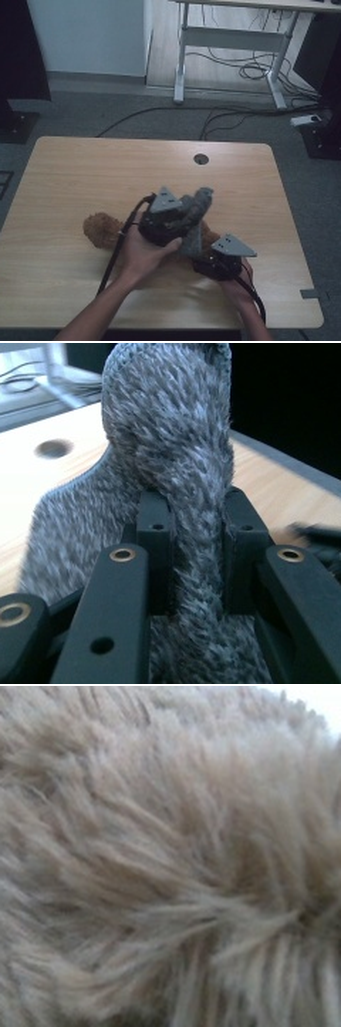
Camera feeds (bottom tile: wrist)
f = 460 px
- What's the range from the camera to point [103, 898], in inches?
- Around 2.7in
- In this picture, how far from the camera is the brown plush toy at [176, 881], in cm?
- Around 6.9cm
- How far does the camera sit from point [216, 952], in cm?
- Around 6.6cm
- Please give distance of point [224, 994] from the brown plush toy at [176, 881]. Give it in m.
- Around 0.017m
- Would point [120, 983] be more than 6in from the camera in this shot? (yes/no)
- No
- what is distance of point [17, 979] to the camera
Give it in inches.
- Around 2.7in
